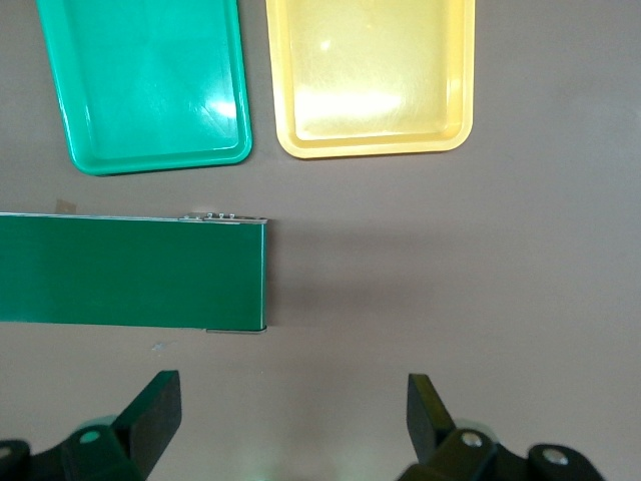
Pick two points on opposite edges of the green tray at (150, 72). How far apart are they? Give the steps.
Physical size ≈ 24.9 cm
Edge pixels: (56, 88), (243, 72)
Size in pixels = √((243 − 56)² + (88 − 72)²) = 188 px
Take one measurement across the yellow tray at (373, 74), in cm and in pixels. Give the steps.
Physical size ≈ 26.3 cm
Edge pixels: (273, 79), (472, 79)
Size in pixels = 472 − 273 = 199 px
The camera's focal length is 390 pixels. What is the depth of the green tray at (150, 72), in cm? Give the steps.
Depth = focal length × physical size / size in pixels = 390 × 24.9 / 188 = 51.7 cm
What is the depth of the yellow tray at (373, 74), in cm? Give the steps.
Depth = focal length × physical size / size in pixels = 390 × 26.3 / 199 = 51.5 cm
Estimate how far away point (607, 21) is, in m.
0.515
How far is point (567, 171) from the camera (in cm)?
55.5
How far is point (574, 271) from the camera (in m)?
0.585
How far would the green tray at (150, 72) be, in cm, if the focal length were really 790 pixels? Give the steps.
Depth = focal length × physical size / size in pixels = 790 × 24.9 / 188 = 104.6 cm
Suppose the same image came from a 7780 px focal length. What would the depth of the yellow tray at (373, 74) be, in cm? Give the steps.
Depth = focal length × physical size / size in pixels = 7780 × 26.3 / 199 = 1028.2 cm
